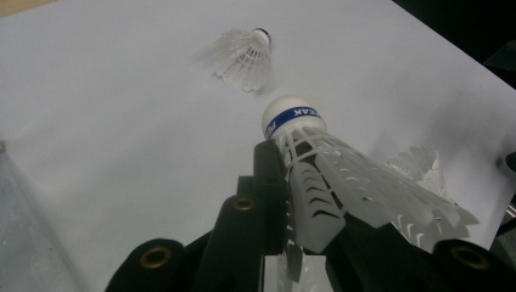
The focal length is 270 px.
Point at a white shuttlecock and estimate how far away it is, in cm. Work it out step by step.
Pixel: (242, 61)
Opposite edges: (216, 59), (269, 59)
Apparent size = 269 - 216 = 53 px
Actual size ≈ 6.3 cm
Distance = focal length · actual size / apparent size = 270 · 6.3 / 53 = 32.1 cm
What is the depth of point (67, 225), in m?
0.20
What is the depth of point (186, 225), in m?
0.22
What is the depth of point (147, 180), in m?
0.23
